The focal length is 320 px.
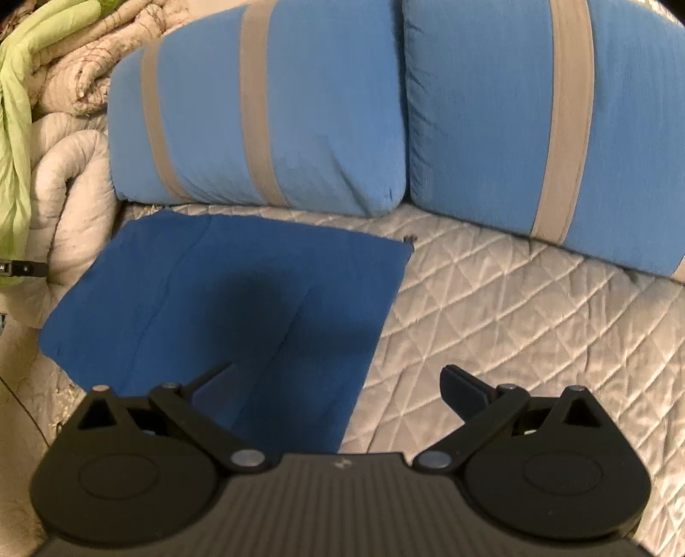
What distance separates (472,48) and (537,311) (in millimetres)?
303

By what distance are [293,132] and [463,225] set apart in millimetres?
256

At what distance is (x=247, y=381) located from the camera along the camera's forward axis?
0.912ft

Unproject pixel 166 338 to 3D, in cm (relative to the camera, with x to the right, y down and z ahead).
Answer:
(-19.6, 5.6, 32.1)

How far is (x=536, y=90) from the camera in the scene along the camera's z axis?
233 millimetres

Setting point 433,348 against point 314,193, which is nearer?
point 433,348

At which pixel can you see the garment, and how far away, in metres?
(222, 300), 0.332 metres

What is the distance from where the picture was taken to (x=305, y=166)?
39.5 cm

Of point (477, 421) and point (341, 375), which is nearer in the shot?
point (477, 421)

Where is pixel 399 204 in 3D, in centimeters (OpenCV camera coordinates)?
(8.3, -11.8, 42.6)

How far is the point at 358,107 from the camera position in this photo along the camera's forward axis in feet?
1.092

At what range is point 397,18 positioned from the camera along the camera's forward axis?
27.4 centimetres

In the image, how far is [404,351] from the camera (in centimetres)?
33.5

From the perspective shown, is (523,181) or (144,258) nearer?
(523,181)

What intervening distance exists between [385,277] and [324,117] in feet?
0.683

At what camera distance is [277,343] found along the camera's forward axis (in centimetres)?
29.4

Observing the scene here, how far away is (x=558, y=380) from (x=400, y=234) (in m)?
0.273

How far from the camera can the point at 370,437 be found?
0.286 metres
